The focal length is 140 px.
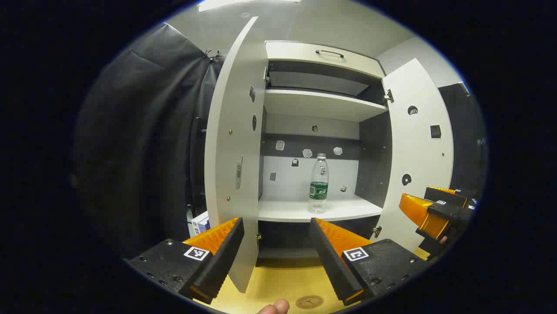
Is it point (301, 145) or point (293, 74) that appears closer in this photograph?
point (293, 74)

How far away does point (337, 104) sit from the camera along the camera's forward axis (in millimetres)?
449

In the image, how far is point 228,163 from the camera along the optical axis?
0.169 metres

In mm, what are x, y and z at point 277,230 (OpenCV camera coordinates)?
(0, 390, 591)

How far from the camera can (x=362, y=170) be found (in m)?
0.603

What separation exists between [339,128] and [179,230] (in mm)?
1100

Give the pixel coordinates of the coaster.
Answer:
[309,302]

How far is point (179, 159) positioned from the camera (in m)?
0.586

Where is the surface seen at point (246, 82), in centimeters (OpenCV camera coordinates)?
(-5.4, -15.0, 20.4)

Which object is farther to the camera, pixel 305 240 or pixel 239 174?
pixel 305 240

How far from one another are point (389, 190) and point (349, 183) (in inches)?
11.50

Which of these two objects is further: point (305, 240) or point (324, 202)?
point (305, 240)

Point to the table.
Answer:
(278, 279)

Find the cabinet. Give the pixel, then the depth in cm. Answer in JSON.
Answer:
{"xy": [324, 104], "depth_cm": 47.4}

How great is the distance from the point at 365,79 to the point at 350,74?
3.20 inches

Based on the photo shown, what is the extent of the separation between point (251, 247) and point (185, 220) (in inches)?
22.53

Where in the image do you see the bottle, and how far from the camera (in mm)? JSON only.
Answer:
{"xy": [319, 183], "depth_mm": 430}

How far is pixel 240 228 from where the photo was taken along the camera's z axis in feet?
0.448

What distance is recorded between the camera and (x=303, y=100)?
1.504 feet

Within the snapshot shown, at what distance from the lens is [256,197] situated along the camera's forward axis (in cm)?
36.5

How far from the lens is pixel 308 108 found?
54.4 cm
